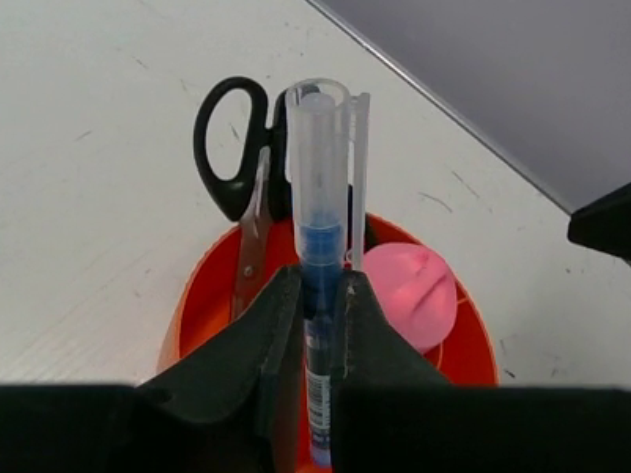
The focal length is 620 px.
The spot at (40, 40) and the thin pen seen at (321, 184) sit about 36.2 centimeters from each other.
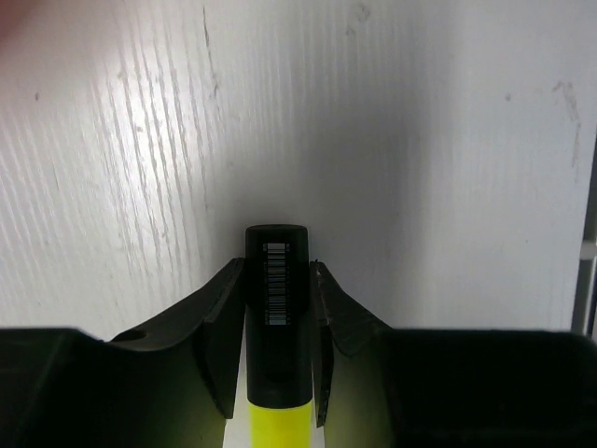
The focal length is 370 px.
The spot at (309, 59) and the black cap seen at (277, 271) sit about 7.9 centimeters from each other.
